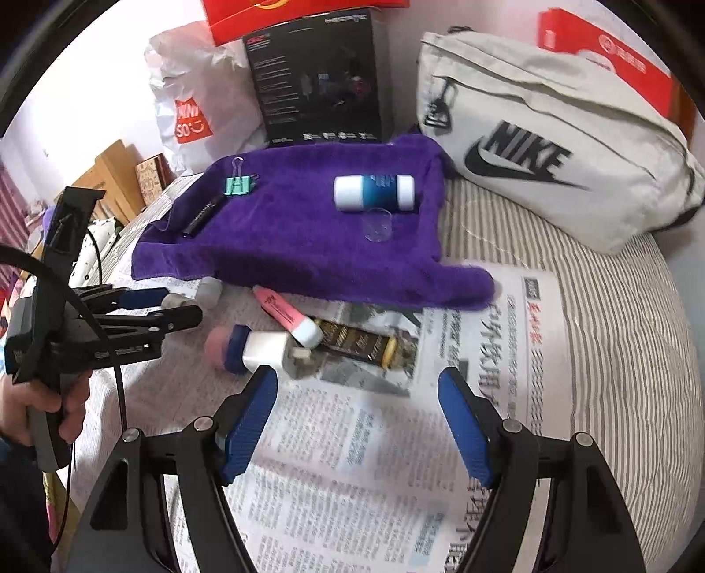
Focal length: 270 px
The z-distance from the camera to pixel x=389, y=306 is 20.3 centimeters.
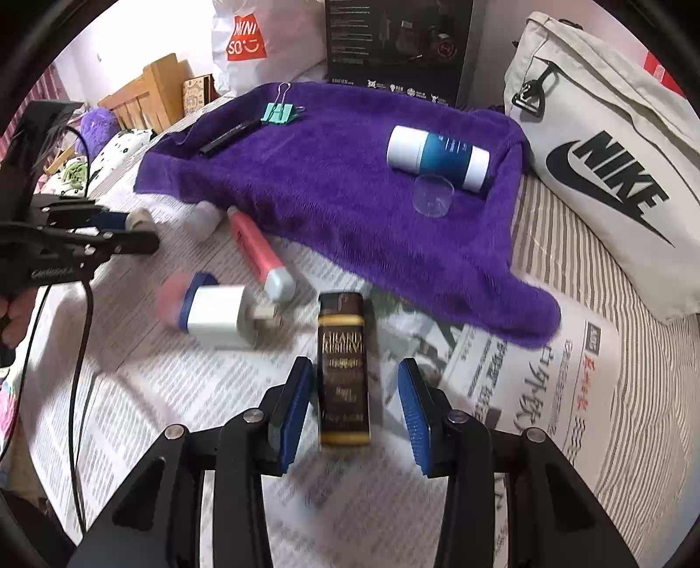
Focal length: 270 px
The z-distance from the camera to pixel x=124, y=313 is 13.7 centimeters.
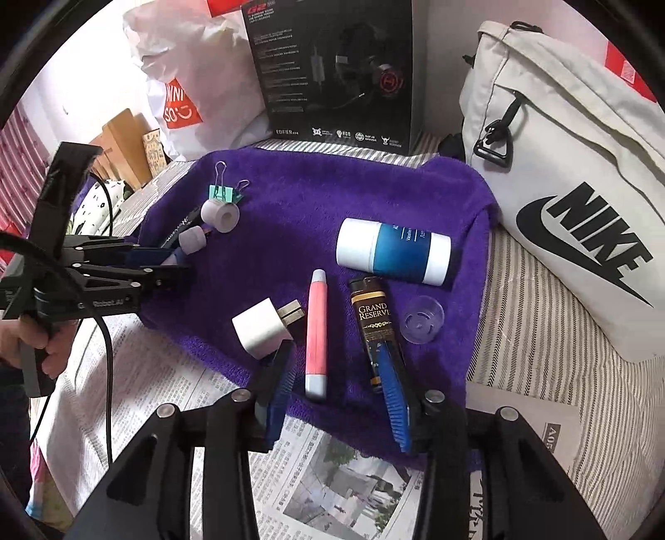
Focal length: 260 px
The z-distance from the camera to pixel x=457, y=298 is 14.8 centimeters.
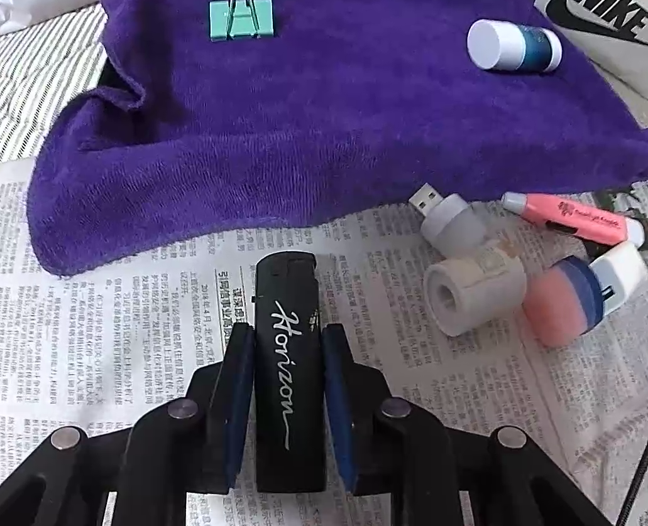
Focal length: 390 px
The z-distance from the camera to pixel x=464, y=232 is 14.9 centimeters.
